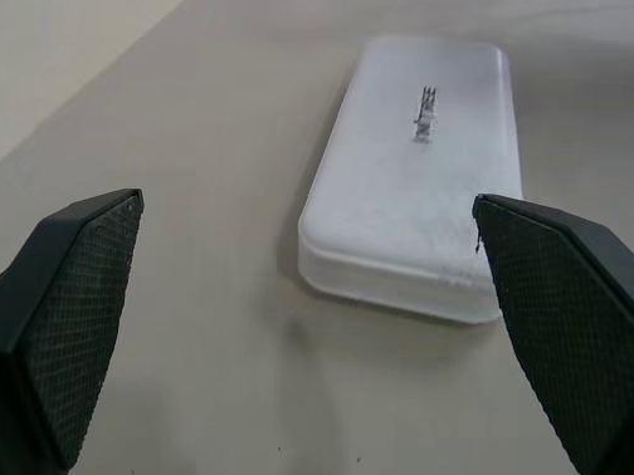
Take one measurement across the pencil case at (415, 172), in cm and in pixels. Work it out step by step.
Real size ≈ 8.4 cm
Edges: (323, 155), (521, 192)
Size in the image = √((521 - 323)² + (192 - 155)²) = 201 px
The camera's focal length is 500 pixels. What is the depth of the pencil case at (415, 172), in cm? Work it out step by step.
Distance = focal length × real size / size in the image = 500 × 8.4 / 201 = 20.9 cm
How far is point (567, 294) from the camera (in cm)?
7.1
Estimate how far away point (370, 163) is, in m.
0.220
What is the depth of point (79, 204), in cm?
8.7
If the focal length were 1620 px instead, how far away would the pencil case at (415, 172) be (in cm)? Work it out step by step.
Distance = focal length × real size / size in the image = 1620 × 8.4 / 201 = 67.7 cm
